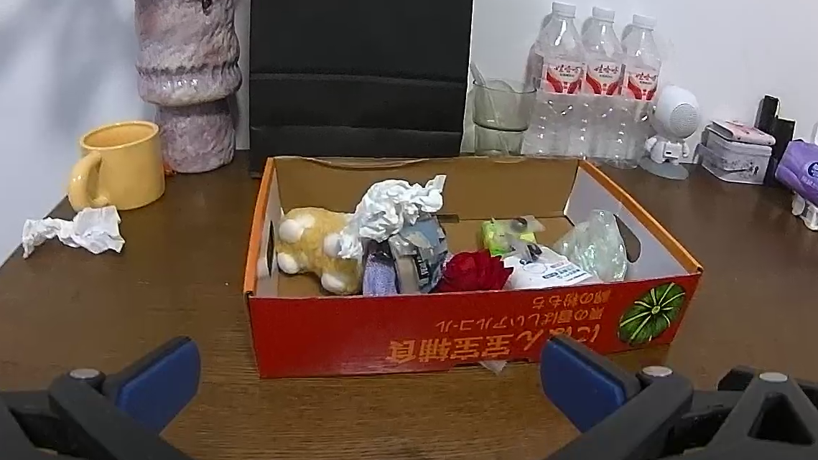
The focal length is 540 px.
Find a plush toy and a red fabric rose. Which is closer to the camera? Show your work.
Plush toy: at (308, 231), depth ≈ 43.2 cm
Red fabric rose: at (480, 270), depth ≈ 38.5 cm
Compare the depths: 38.5 < 43.2
Answer: red fabric rose
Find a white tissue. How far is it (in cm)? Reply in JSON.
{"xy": [93, 228], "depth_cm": 48.8}
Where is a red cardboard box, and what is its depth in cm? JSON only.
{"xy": [304, 331], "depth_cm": 32.7}
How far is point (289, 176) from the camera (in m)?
0.521
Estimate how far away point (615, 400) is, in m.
0.097
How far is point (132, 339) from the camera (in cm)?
37.2
